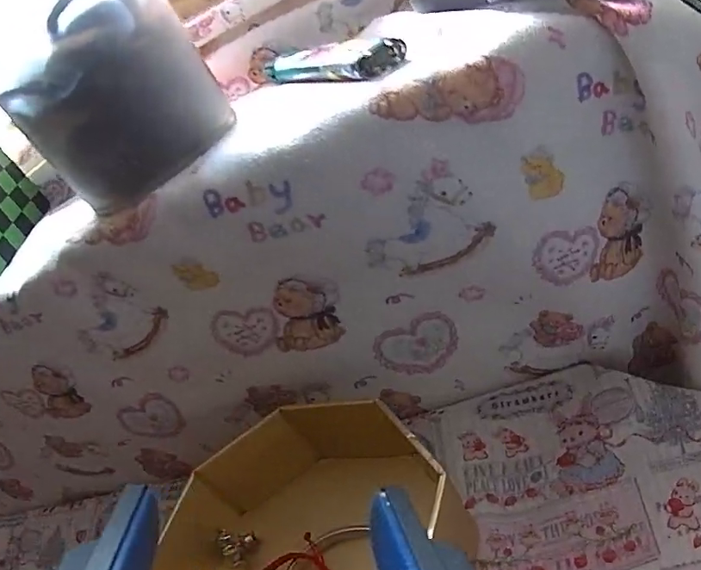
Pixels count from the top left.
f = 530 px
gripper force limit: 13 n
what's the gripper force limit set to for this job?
the gripper force limit is set to 13 n.
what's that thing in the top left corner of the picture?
it's a grey container that looks like a metal pot or canister.
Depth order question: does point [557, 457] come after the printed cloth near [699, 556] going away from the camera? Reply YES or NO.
YES.
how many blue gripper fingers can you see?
there are two blue gripper fingers.
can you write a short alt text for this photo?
a gripper reaches toward an open cardboard-colored box beside fabric printed with teddy bears and rocking horses.
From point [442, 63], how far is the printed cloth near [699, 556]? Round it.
19 cm.
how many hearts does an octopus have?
an octopus has three hearts.
